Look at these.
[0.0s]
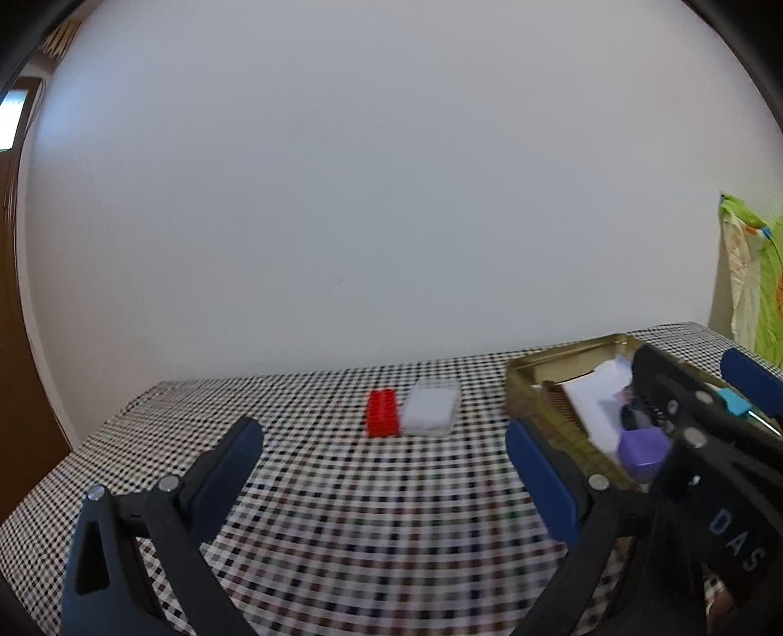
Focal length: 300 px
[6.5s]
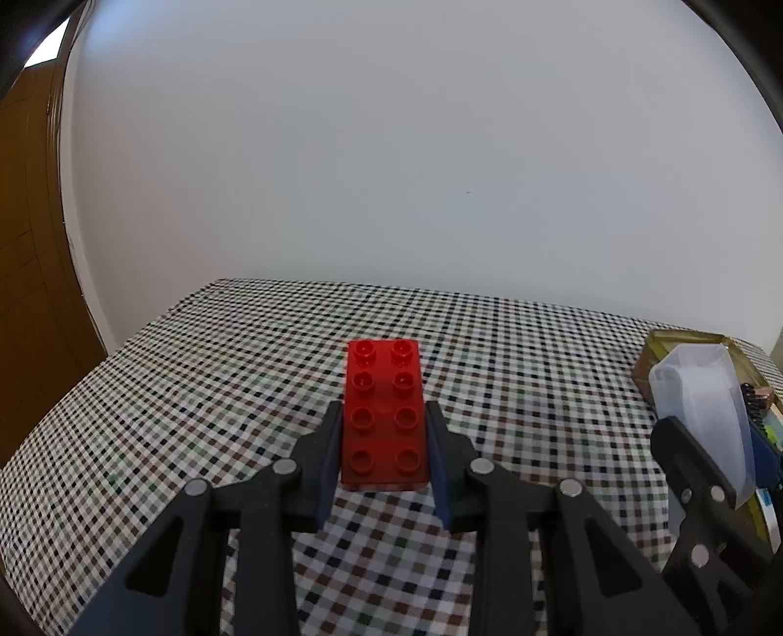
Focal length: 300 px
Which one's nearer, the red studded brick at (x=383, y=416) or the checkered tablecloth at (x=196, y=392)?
the red studded brick
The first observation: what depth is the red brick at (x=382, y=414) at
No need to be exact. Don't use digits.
thirty centimetres
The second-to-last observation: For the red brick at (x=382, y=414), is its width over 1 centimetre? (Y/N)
Y
